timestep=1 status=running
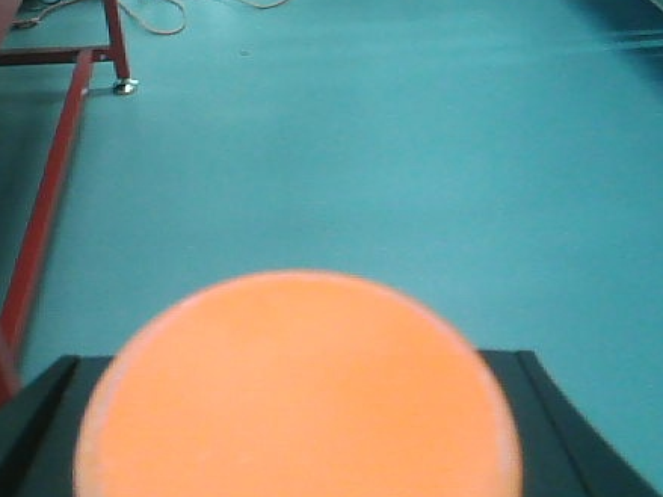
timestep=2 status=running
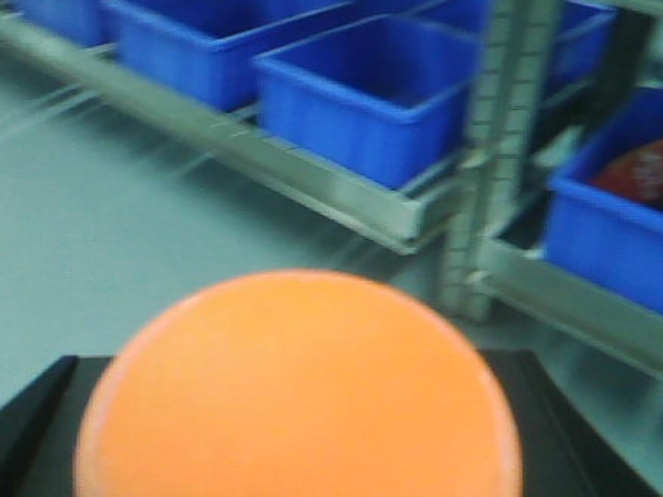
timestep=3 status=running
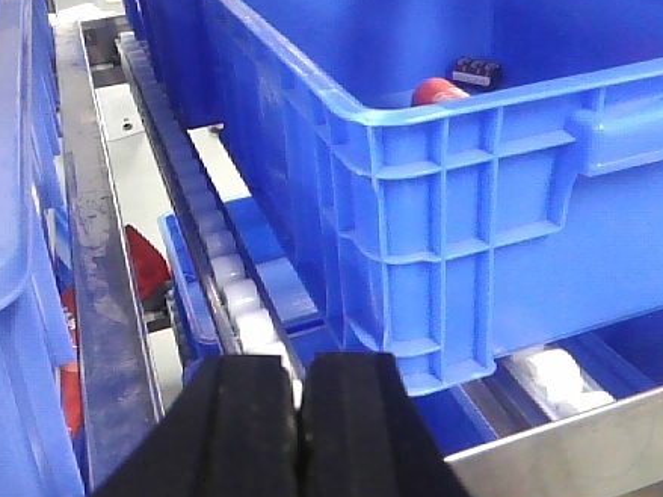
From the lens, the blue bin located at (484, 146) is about 0.35 m away.
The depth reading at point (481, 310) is 0.40 m.
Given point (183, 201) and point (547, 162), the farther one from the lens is point (183, 201).
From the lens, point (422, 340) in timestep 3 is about 0.40 m away.
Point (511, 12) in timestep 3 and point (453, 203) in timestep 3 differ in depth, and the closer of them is point (453, 203) in timestep 3.
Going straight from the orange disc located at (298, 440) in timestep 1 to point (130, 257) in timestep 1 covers 1.63 m.
